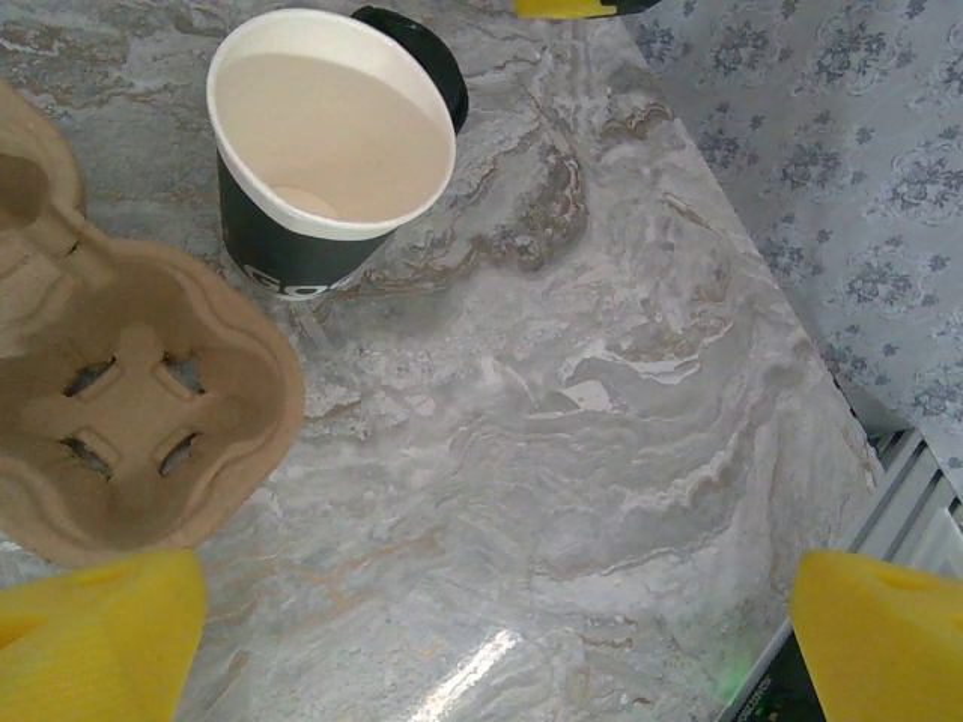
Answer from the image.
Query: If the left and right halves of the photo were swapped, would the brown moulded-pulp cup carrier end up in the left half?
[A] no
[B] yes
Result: A
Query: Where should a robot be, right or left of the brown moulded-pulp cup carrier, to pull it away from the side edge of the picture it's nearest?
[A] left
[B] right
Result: B
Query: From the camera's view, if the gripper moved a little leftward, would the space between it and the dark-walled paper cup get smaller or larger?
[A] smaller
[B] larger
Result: A
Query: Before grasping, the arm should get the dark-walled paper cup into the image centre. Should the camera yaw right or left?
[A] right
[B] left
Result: B
